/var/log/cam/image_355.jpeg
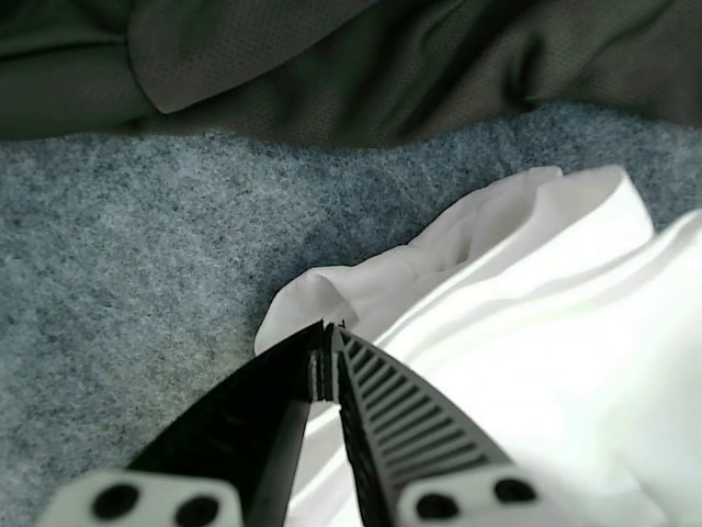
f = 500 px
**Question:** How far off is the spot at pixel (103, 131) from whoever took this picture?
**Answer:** 131 millimetres

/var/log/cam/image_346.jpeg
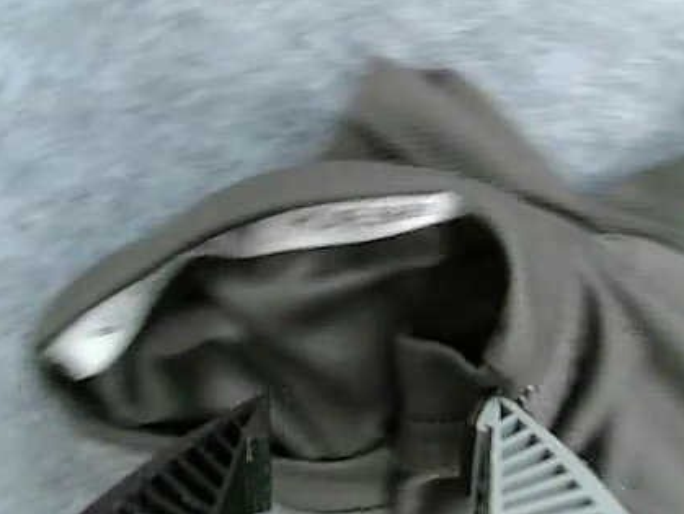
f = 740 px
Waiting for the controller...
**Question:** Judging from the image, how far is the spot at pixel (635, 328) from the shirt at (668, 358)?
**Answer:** 9 millimetres

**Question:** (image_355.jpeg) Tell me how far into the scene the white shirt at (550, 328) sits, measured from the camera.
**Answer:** 151 millimetres

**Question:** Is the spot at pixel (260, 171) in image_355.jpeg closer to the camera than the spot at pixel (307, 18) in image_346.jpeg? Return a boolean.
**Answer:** True

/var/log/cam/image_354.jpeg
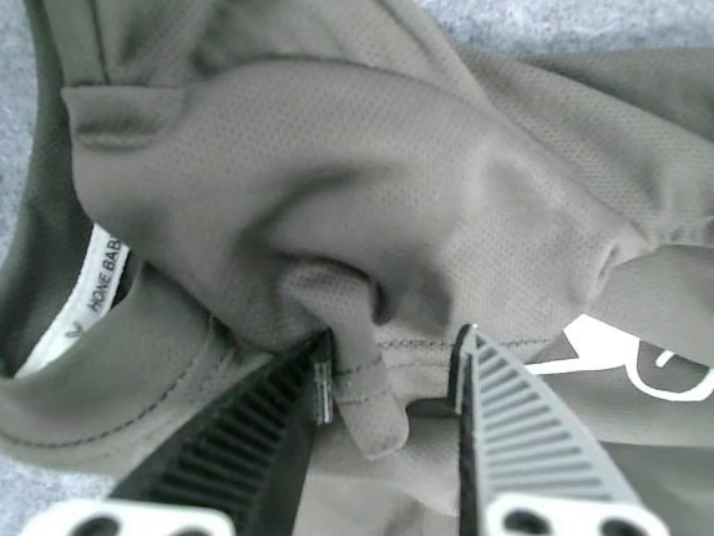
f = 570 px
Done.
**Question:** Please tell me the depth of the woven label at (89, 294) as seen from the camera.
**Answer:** 142 millimetres

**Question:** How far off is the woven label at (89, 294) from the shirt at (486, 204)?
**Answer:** 100 millimetres

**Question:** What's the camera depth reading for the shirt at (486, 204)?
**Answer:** 132 millimetres

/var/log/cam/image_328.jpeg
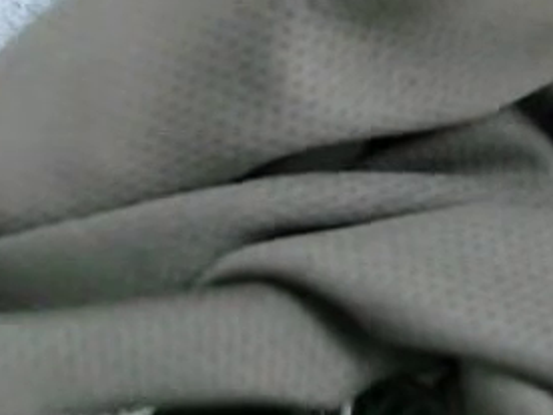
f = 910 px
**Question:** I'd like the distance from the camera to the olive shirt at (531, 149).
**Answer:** 125 millimetres

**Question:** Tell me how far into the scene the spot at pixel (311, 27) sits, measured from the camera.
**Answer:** 105 millimetres

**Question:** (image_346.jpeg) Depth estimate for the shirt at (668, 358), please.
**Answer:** 157 millimetres

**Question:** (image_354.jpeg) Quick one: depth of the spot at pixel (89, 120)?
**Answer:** 122 millimetres

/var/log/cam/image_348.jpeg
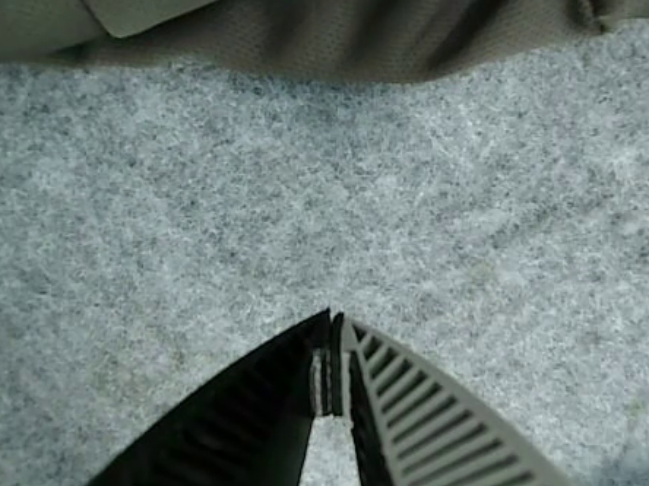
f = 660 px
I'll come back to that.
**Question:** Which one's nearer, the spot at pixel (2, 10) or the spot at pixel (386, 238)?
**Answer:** The spot at pixel (2, 10)

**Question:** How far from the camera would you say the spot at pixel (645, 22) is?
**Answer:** 143 millimetres

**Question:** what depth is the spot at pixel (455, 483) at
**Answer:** 84 millimetres

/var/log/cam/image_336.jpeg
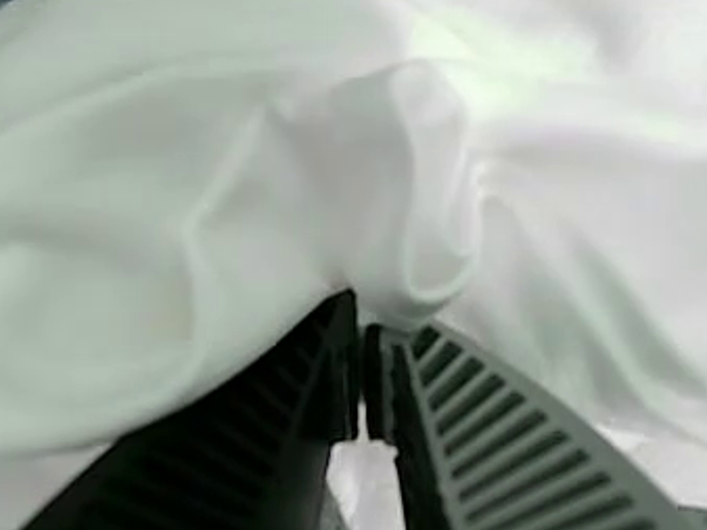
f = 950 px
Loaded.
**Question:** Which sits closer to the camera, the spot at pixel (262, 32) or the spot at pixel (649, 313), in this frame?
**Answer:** The spot at pixel (262, 32)

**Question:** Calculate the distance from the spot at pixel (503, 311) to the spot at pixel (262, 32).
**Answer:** 61 millimetres

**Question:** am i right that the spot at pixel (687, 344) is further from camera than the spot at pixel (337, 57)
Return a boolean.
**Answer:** True

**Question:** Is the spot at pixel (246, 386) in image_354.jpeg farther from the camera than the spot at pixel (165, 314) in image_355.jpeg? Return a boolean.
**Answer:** False

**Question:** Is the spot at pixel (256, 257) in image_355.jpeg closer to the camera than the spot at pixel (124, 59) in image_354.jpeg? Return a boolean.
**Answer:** False

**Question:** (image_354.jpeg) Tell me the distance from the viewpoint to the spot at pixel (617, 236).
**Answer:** 141 millimetres

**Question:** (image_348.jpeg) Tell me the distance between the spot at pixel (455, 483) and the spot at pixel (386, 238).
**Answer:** 79 millimetres

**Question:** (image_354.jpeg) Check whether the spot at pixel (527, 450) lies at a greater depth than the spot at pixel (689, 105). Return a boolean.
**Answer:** False

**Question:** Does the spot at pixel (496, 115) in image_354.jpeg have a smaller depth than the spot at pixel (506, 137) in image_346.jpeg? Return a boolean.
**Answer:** True

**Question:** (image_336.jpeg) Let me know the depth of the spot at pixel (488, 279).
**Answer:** 157 millimetres

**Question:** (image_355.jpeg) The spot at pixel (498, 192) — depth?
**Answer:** 146 millimetres

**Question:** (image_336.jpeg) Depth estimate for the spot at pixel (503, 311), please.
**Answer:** 159 millimetres

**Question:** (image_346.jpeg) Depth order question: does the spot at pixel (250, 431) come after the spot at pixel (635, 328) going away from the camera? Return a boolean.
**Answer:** False

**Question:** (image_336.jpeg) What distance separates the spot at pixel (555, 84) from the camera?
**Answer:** 141 millimetres

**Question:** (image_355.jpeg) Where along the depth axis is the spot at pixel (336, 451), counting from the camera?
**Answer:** 160 millimetres

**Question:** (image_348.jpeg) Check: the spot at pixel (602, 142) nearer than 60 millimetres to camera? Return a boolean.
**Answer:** False

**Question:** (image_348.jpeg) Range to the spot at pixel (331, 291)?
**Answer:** 160 millimetres

